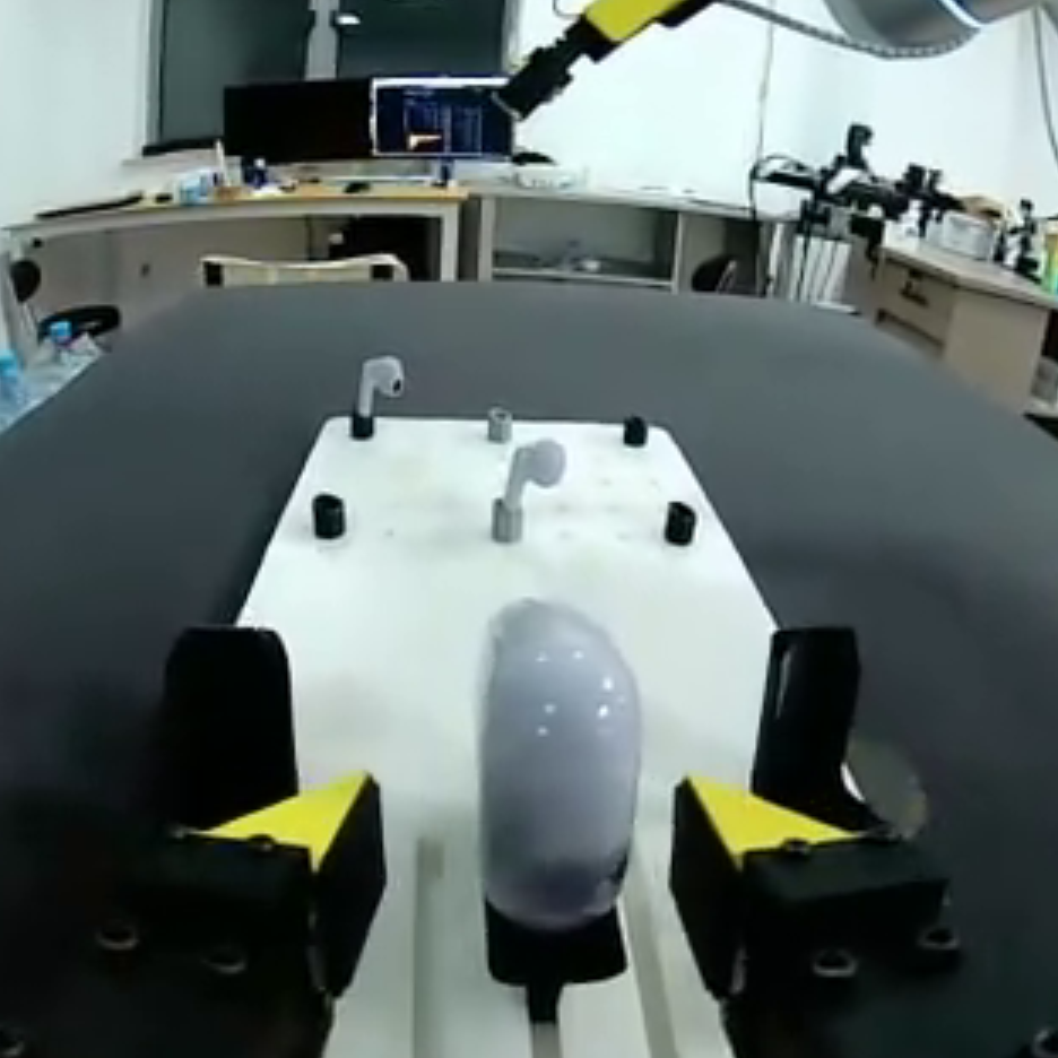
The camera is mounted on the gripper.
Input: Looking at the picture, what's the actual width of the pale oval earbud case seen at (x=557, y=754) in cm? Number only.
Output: 2.2
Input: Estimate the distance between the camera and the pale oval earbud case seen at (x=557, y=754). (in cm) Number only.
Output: 9.1
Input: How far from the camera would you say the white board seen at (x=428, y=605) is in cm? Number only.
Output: 20.7
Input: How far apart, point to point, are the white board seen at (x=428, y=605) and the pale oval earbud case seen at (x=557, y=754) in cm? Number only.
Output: 12.0
